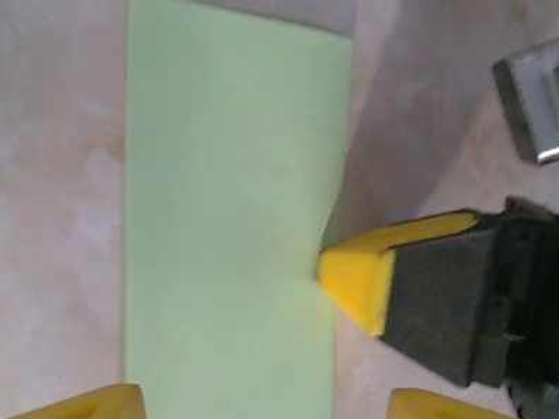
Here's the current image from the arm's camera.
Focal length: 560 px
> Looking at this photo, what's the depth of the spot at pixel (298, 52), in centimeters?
21.7 cm.
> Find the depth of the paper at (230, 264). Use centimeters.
I'd estimate 20.3 cm.
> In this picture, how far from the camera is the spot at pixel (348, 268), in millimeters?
It's about 216 mm away.
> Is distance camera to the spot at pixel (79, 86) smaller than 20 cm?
Yes.
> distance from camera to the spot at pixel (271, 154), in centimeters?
21.2 cm, roughly.
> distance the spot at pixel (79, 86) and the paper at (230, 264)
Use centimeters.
I get 8.1 cm.
